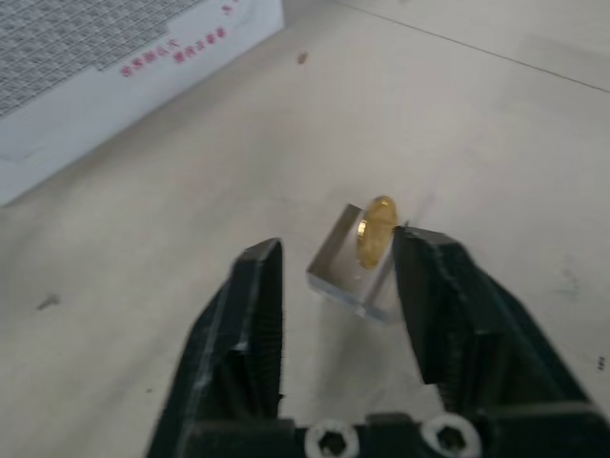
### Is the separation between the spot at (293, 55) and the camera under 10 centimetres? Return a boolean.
False

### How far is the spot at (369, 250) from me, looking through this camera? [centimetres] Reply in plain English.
The spot at (369, 250) has a depth from the camera of 11.5 centimetres.

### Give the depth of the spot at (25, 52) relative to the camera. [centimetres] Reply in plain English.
Looking through the camera, the spot at (25, 52) is about 14.6 centimetres away.

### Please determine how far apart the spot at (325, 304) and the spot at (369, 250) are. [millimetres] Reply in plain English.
The spot at (325, 304) and the spot at (369, 250) are 30 millimetres apart.

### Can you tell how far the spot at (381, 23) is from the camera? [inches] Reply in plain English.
Relative to the camera, the spot at (381, 23) sits at a depth of 8.1 inches.

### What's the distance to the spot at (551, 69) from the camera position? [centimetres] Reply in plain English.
The spot at (551, 69) sits 18.5 centimetres from the camera.

